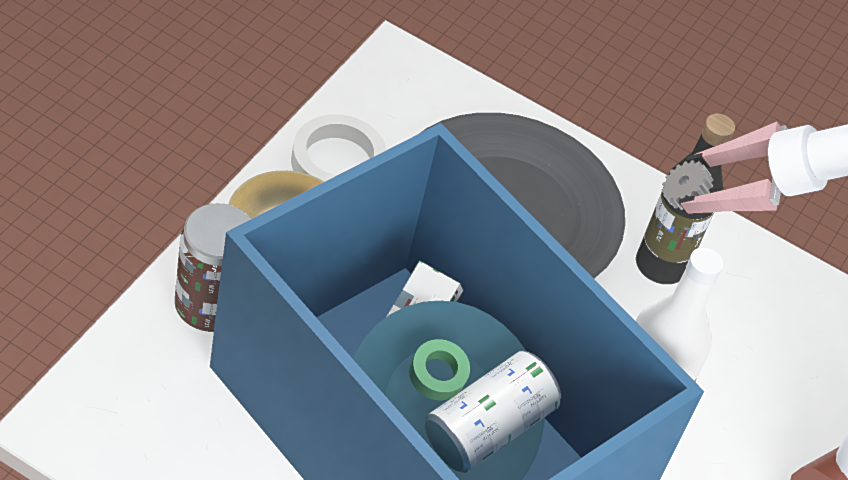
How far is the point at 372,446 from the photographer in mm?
1646

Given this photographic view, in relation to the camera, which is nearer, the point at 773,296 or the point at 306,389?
the point at 306,389

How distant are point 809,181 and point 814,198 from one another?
5.469ft

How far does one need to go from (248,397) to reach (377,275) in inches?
8.39

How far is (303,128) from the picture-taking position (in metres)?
2.052

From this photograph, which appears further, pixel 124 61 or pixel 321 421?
pixel 124 61

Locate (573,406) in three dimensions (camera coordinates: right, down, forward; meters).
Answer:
(0.149, 0.166, 1.833)

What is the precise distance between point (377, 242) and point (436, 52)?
0.383 meters

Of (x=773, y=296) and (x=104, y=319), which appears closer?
(x=104, y=319)

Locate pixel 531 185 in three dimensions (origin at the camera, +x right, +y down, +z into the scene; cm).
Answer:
(12.1, -6.2, 208.1)

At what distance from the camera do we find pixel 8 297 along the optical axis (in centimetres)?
295.2

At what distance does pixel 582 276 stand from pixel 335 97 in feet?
1.663

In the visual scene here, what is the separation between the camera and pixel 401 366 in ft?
5.862

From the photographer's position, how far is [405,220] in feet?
6.225

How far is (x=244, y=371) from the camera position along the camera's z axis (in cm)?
179.9

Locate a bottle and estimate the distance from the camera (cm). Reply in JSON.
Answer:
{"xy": [676, 226], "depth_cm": 195.1}

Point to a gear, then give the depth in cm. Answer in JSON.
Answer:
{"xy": [687, 182], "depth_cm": 182.9}

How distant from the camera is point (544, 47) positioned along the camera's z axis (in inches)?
137.97

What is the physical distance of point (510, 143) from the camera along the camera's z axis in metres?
2.108
